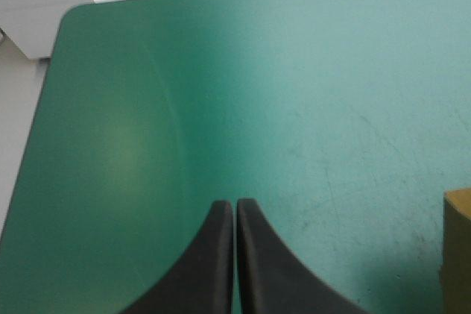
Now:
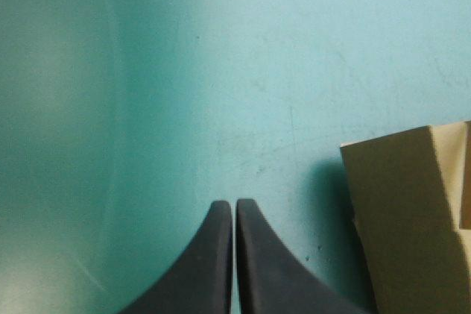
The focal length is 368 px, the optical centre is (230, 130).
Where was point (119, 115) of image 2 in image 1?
[185, 189]
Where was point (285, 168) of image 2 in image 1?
[327, 221]
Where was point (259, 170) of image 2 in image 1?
[304, 225]
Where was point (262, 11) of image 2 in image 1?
[292, 92]
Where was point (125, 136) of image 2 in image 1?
[190, 206]
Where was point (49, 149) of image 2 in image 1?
[134, 222]
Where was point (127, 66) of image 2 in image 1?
[188, 150]
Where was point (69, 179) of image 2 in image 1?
[150, 245]
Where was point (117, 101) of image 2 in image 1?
[182, 178]
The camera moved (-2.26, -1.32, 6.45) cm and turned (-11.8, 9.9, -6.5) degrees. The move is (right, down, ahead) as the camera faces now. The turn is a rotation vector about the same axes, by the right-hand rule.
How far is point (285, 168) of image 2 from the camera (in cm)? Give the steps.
Match in image 1: (327, 221)
Lens distortion: small
Corrected for the turn = (327, 221) rotated by (11.8, -9.9, 6.5) degrees = (253, 148)
Parallax in x = 253 - 285 = -32 px
Pixels from centre = 253 - 230 = 23 px
Depth = (focal length * move right - pixels from centre * move ahead) / parallax = (368 * (-2.26) - 23 * 6.45) / (-32) = (-831.68 - 148.35) / (-32) = -980.03 / (-32) = 30.6 cm
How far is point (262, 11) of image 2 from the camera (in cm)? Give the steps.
Match in image 1: (292, 92)
Lens distortion: small
Corrected for the turn = (292, 92) rotated by (11.8, -9.9, 6.5) degrees = (237, 18)
Parallax in x = 237 - 262 = -25 px
Pixels from centre = 237 - 230 = 7 px
Depth = (focal length * move right - pixels from centre * move ahead) / parallax = (368 * (-2.26) - 7 * 6.45) / (-25) = (-831.68 - 45.15) / (-25) = -876.83 / (-25) = 35.1 cm
